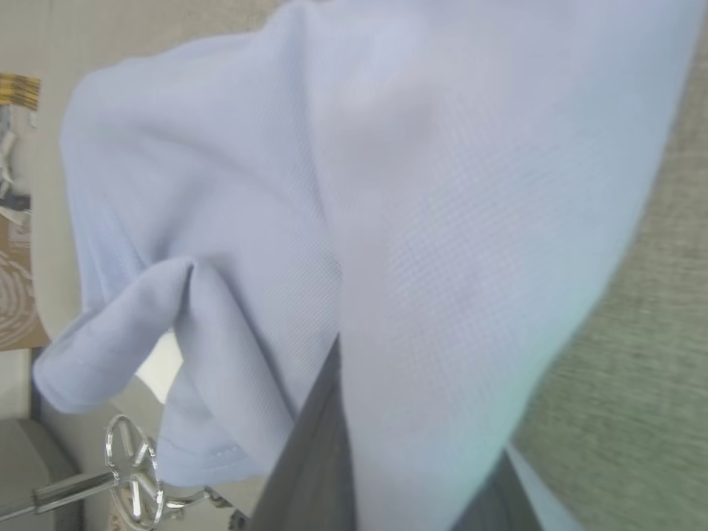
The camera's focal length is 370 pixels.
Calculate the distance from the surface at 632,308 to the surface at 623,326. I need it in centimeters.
My estimate is 0.5 centimeters.
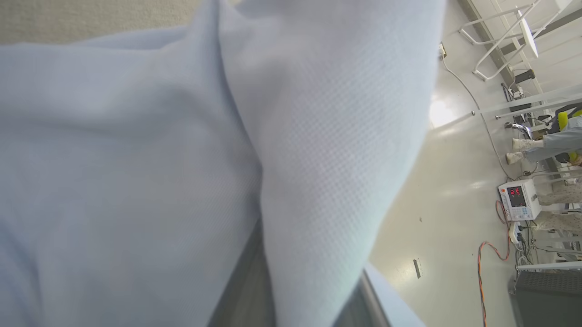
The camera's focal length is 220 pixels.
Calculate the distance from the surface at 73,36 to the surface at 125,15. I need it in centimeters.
My estimate is 4.1 centimeters.
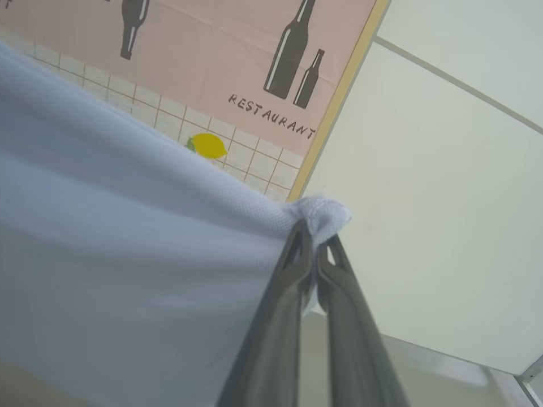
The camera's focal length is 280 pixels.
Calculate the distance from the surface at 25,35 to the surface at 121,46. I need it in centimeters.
My estimate is 18.2 centimeters.
